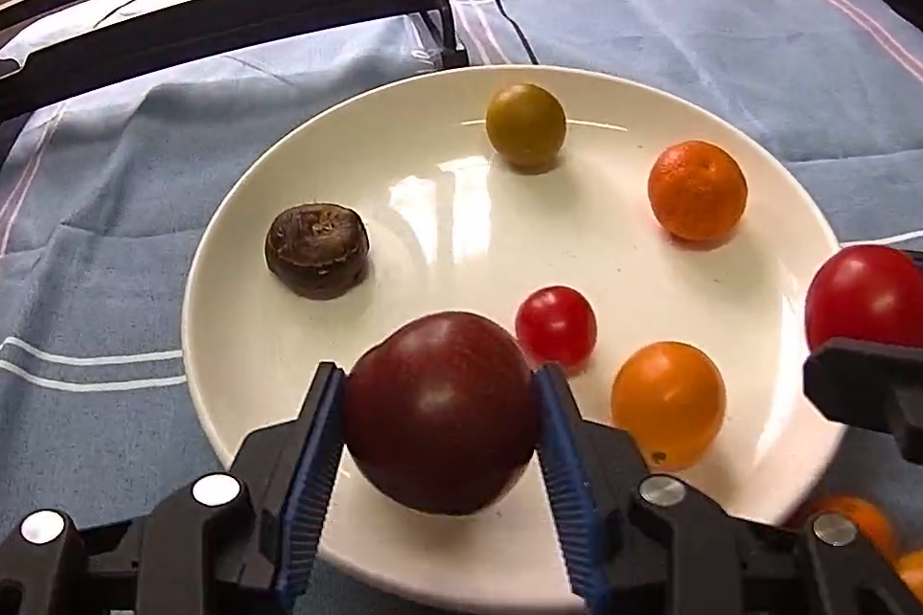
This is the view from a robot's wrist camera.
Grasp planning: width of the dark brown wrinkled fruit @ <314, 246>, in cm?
About 4.1 centimetres.
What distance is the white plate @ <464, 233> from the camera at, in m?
About 0.258 metres.
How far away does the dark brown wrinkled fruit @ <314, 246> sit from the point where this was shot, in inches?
About 8.9 inches.
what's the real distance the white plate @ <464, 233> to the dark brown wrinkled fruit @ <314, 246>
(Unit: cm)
About 6.7 centimetres.
